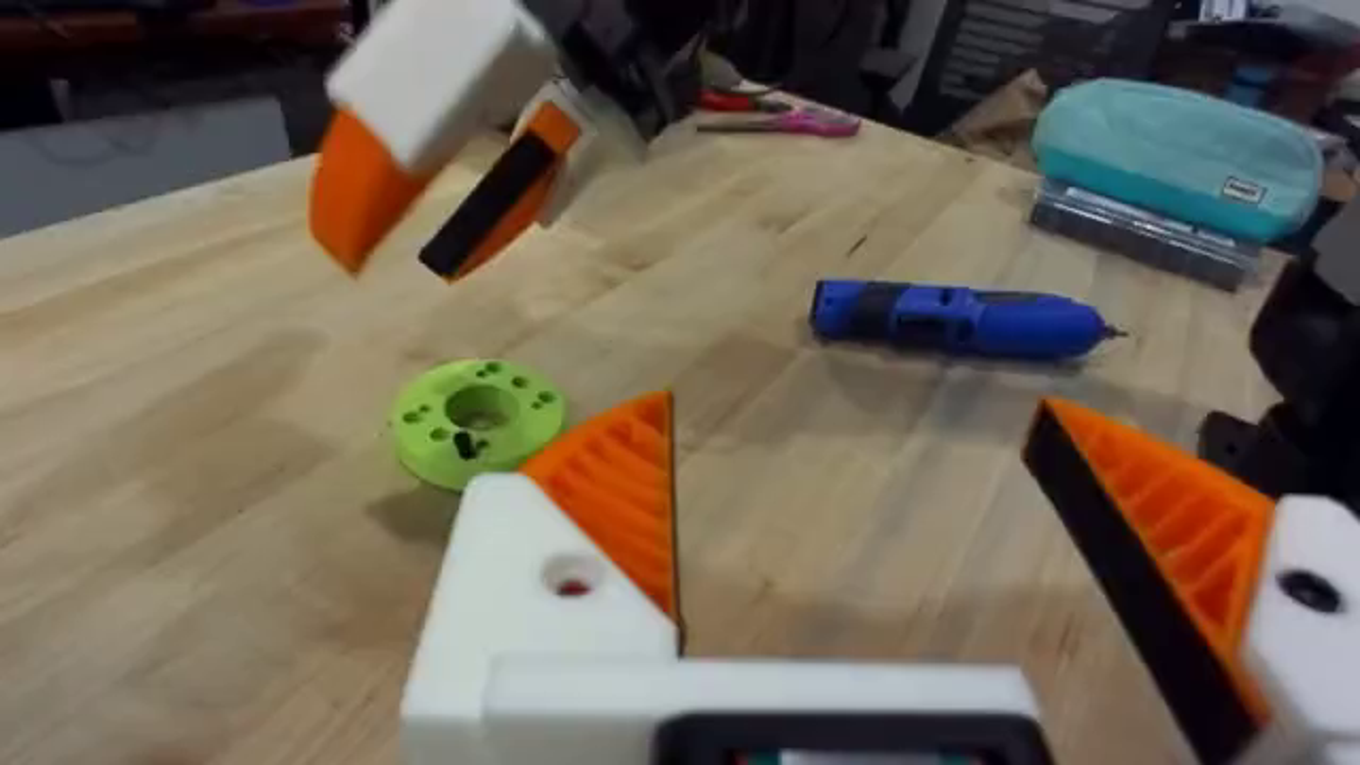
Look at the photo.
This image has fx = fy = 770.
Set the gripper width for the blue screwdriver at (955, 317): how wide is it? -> about 1.9 inches
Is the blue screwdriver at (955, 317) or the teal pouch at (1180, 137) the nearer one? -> the blue screwdriver
